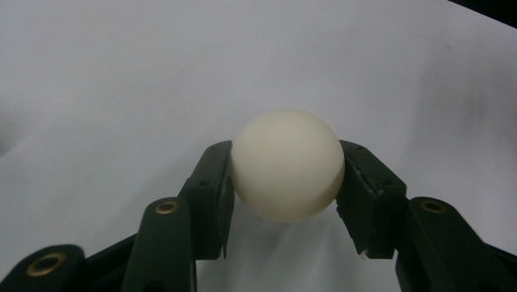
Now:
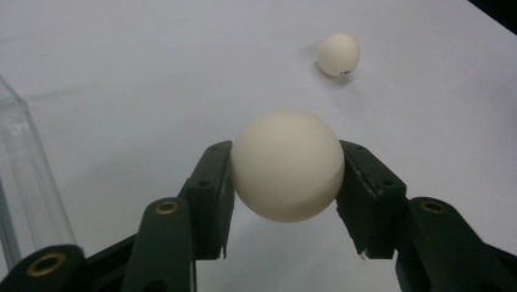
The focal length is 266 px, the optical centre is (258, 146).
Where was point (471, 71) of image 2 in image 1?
[289, 31]
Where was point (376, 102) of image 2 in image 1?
[70, 179]
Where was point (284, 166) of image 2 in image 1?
moved
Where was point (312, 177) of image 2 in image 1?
moved
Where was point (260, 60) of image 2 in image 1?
out of view
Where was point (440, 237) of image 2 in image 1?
on the gripper
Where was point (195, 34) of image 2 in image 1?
out of view
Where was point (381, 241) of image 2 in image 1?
on the gripper
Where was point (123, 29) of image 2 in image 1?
out of view
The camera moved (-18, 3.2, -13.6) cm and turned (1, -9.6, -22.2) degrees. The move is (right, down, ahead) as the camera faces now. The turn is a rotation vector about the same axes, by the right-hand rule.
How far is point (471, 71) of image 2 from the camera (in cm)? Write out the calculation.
In image 1: (289, 31)
Lens distortion: small
With the camera's turn undone = (289, 31) rotated by (-1, 9.6, 22.2) degrees = (377, 61)
Shift in x = 377 - 471 = -94 px
Pixels from centre = 377 - 258 = 119 px
Depth = (focal length * move right - pixels from centre * move ahead) / shift = (266 * (-18) - 119 * (-13.6)) / (-94) = (-4788 - (-1618.4)) / (-94) = -3169.6 / (-94) = 33.7 cm
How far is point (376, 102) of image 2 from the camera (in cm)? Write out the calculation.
In image 1: (70, 179)
Lens distortion: small
With the camera's turn undone = (70, 179) rotated by (-1, 9.6, 22.2) degrees = (130, 122)
Shift in x = 130 - 376 = -246 px
Pixels from centre = 130 - 258 = -128 px
Depth = (focal length * move right - pixels from centre * move ahead) / shift = (266 * (-18) - (-128) * (-13.6)) / (-246) = (-4788 - 1740.8) / (-246) = -6528.8 / (-246) = 26.5 cm
